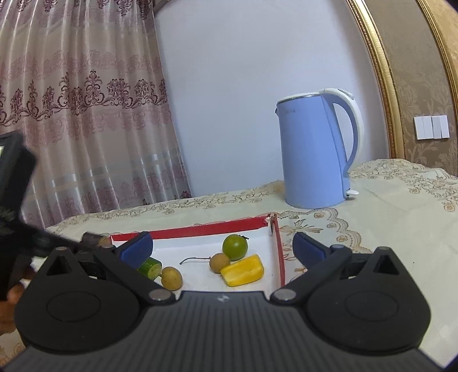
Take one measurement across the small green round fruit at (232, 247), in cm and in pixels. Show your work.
Actual size ≈ 3.4 cm
Opposite edges: (222, 247), (247, 247)
Size in the image = 247 - 222 = 25 px
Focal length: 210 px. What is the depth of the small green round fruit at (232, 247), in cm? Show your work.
Distance from the camera = focal length * actual size / size in the image = 210 * 3.4 / 25 = 28.6 cm
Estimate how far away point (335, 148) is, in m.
0.377
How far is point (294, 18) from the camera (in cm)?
78.5
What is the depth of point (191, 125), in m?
1.360
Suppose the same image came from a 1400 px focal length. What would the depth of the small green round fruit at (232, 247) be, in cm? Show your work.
Distance from the camera = focal length * actual size / size in the image = 1400 * 3.4 / 25 = 190.4 cm
